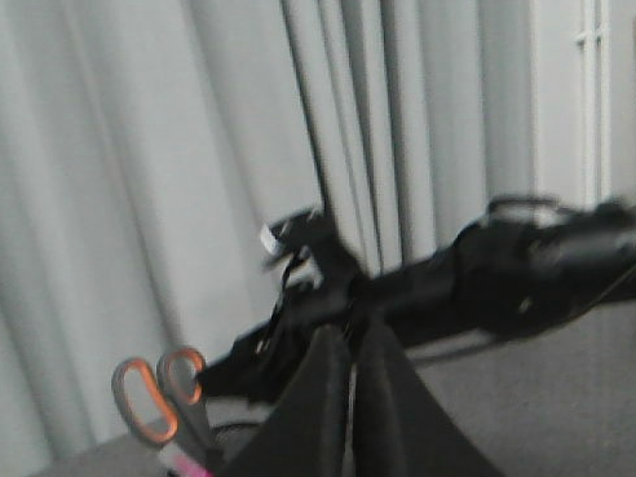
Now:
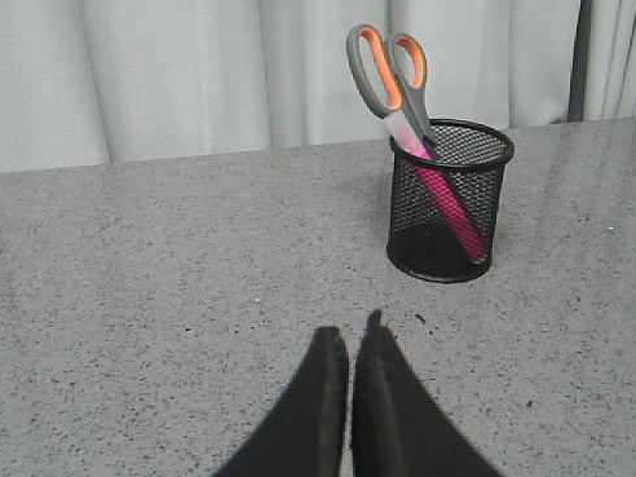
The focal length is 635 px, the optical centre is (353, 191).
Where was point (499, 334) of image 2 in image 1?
out of view
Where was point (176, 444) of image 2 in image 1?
out of view
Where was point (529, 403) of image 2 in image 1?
out of view
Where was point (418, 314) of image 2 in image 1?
out of view
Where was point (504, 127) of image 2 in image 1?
hidden
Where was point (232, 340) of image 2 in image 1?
out of view
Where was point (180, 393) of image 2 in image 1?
out of view
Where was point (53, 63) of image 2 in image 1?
out of view
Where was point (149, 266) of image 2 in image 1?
out of view
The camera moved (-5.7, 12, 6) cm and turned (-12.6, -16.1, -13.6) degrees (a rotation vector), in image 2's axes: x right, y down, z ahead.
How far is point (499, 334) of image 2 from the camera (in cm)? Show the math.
Match in image 1: out of view, so can't triangulate
Depth by eye ≈ 41.9 cm
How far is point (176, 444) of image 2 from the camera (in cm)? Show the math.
Match in image 1: out of view, so can't triangulate
Depth by eye ≈ 33.4 cm
